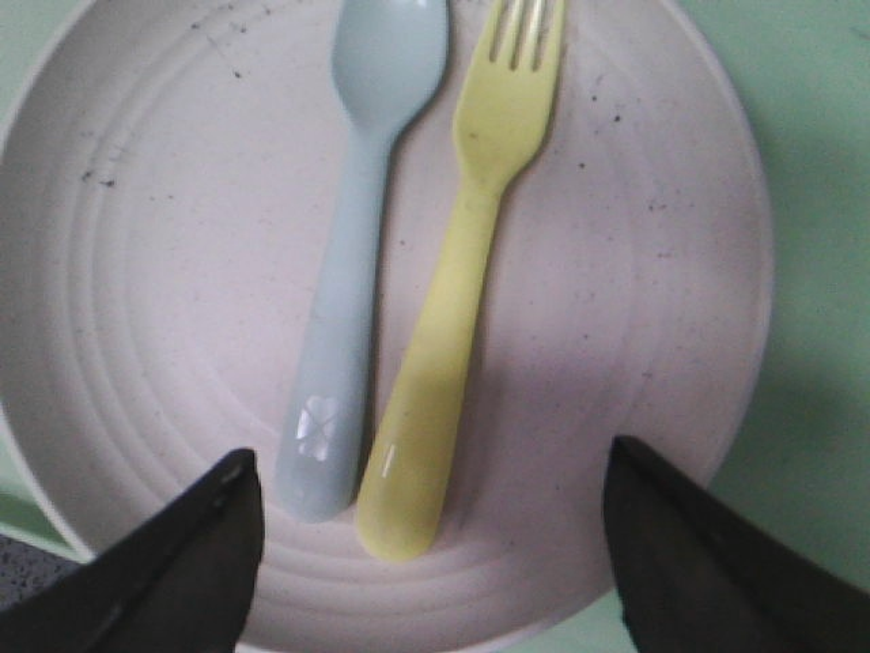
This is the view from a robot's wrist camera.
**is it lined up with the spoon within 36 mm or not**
no

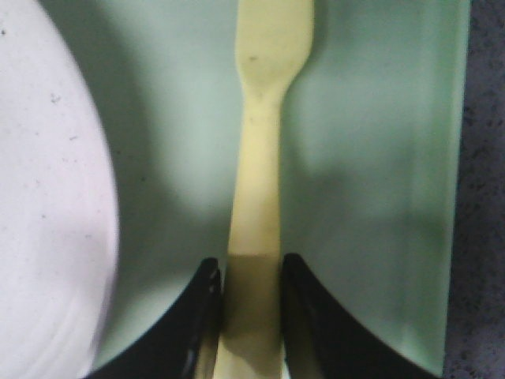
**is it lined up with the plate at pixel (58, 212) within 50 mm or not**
no

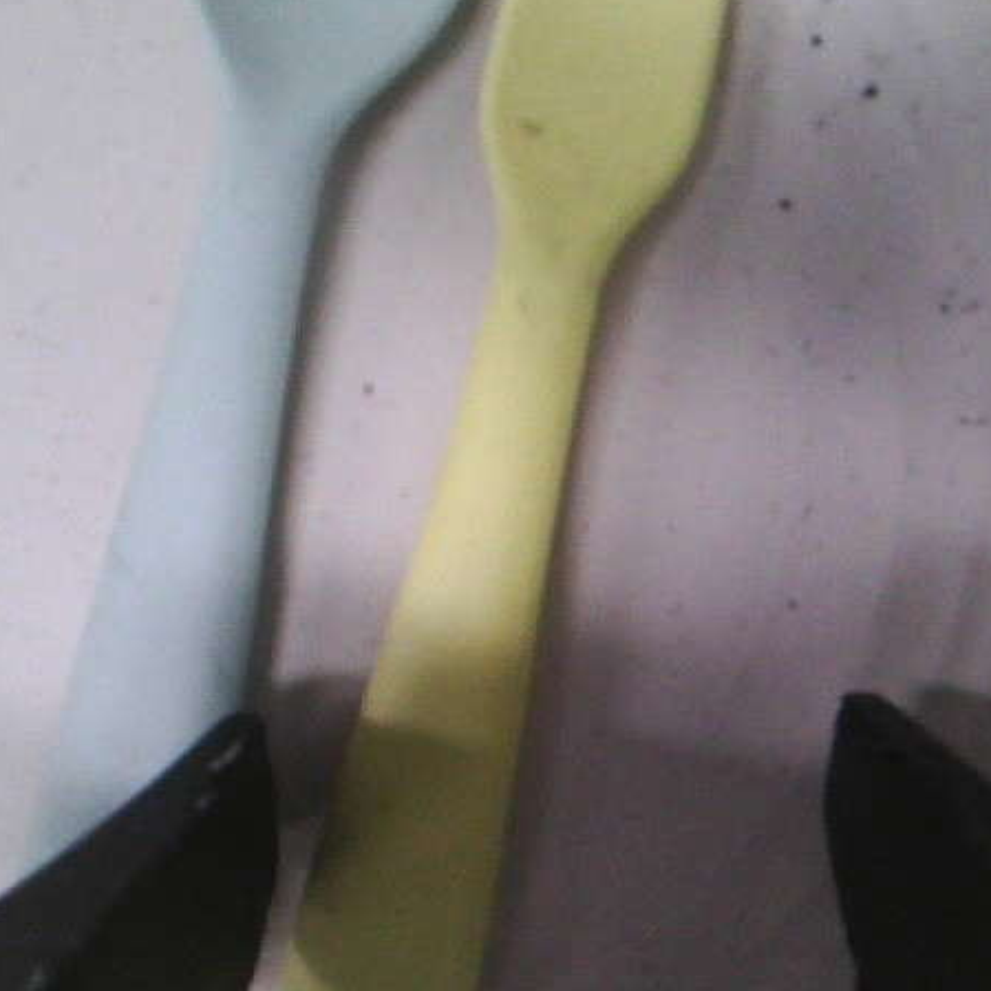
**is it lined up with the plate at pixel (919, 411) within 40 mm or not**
no

